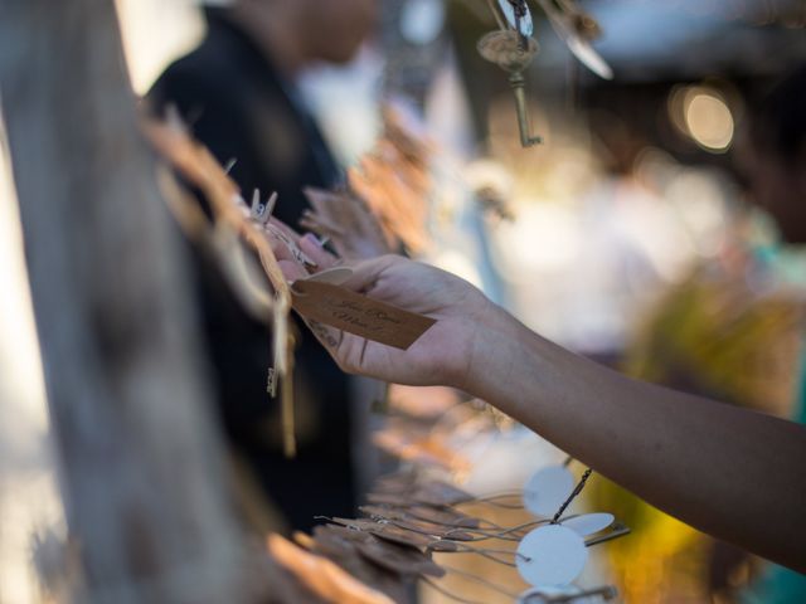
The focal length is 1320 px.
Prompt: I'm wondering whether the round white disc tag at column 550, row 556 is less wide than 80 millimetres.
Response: Yes.

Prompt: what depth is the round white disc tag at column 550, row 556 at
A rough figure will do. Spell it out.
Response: Eight hundred six millimetres.

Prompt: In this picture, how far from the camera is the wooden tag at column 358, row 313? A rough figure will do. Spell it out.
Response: Seven hundred seventy-four millimetres.

